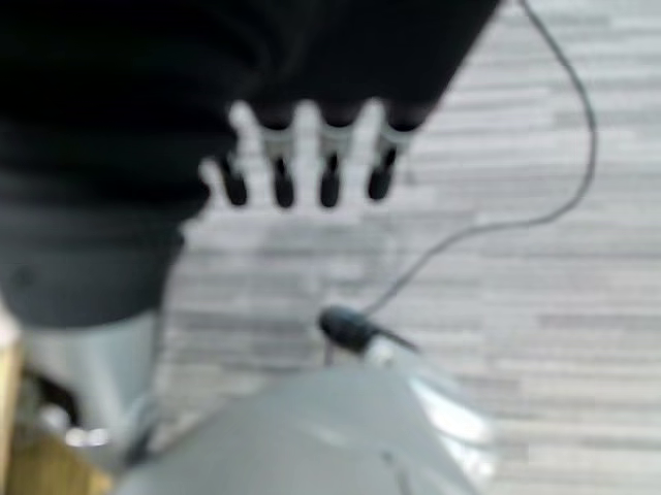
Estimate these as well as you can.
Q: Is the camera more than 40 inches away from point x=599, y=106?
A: no
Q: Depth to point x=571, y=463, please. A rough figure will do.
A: 21 inches
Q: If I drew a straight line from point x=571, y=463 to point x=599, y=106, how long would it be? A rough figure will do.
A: 25 inches
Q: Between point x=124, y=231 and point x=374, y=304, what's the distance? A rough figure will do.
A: 21 inches
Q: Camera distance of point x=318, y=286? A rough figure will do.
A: 25 inches
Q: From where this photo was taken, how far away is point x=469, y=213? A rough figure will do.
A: 24 inches
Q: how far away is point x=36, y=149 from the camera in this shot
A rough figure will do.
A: 4 inches
